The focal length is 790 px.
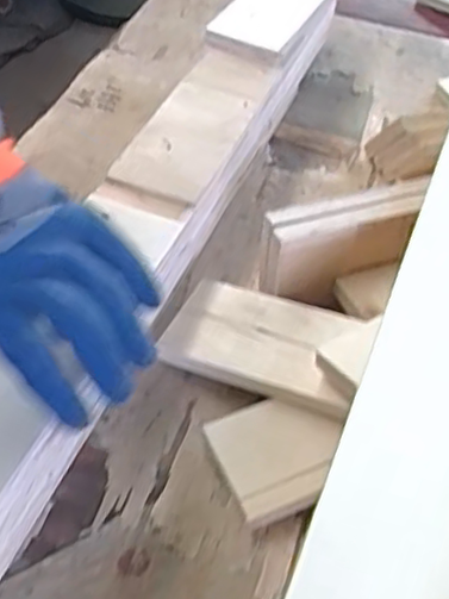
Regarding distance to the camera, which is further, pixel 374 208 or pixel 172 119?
pixel 172 119

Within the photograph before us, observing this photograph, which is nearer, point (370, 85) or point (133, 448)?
point (133, 448)

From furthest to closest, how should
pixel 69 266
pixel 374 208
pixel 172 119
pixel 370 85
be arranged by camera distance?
pixel 370 85 > pixel 172 119 > pixel 374 208 > pixel 69 266

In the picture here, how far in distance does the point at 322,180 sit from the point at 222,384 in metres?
0.25

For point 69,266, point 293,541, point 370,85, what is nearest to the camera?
point 69,266

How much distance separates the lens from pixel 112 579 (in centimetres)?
42.8

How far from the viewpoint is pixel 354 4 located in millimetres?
923

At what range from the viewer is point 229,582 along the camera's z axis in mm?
429

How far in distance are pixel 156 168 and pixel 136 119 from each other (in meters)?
0.20

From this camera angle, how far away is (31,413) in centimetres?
38.4

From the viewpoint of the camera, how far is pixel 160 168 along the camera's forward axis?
1.852 ft

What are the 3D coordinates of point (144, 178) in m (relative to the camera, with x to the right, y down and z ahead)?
(-0.056, -0.086, 0.556)

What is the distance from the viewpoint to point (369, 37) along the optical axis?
33.72 inches

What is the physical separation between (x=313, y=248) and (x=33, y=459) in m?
0.24

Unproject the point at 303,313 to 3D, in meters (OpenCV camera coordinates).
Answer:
(0.052, 0.010, 0.522)

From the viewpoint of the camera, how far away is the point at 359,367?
45.6cm

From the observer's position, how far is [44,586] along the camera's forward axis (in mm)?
424

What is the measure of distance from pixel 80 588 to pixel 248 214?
33.1 centimetres

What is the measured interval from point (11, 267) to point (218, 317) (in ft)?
0.59

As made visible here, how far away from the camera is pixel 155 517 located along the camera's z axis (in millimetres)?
453

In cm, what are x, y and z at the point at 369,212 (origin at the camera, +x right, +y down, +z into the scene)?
(10.0, -6.0, 54.1)

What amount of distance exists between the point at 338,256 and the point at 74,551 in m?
0.26
